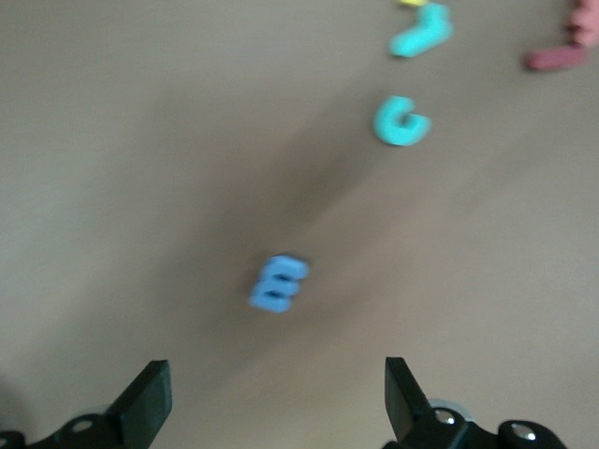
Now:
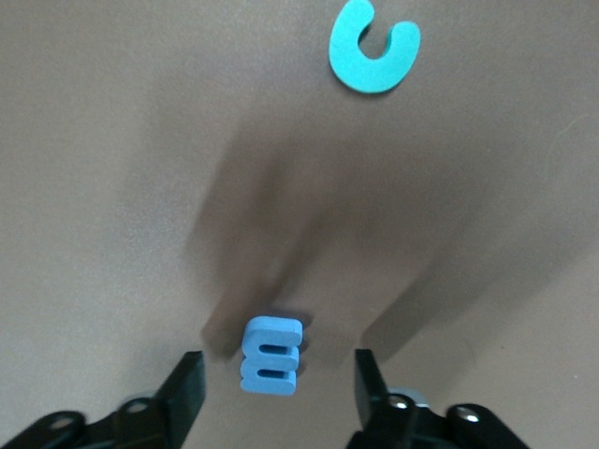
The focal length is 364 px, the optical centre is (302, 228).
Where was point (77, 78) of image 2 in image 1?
[229, 77]
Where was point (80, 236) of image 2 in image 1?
[180, 172]
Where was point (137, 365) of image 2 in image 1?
[175, 273]
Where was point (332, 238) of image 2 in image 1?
[340, 217]
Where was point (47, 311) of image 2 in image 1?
[126, 218]
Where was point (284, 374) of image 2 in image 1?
[283, 298]
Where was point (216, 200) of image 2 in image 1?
[282, 175]
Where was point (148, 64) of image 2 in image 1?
[277, 85]
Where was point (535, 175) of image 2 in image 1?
[454, 211]
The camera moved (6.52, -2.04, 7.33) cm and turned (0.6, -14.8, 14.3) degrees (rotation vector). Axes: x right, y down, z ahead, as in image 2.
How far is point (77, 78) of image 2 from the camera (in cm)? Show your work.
In image 1: (229, 77)
Lens distortion: small
With the camera's turn undone = (229, 77) rotated by (-0.6, 14.8, -14.3) degrees = (290, 96)
Parallax in x = 290 - 77 = 213 px
Pixels from centre = 290 - 302 = -12 px
Depth = (focal length · move right - pixels from centre · move ahead) / parallax = (364 · 6.52 - (-12) · 7.33) / 213 = (2373.28 - (-87.96)) / 213 = 2461.24 / 213 = 11.6 cm
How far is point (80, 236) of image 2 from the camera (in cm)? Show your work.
In image 1: (180, 172)
Lens distortion: small
With the camera's turn undone = (180, 172) rotated by (-0.6, 14.8, -14.3) degrees = (269, 198)
Parallax in x = 269 - 80 = 189 px
Pixels from centre = 269 - 302 = -33 px
Depth = (focal length · move right - pixels from centre · move ahead) / parallax = (364 · 6.52 - (-33) · 7.33) / 189 = (2373.28 - (-241.89)) / 189 = 2615.17 / 189 = 13.8 cm
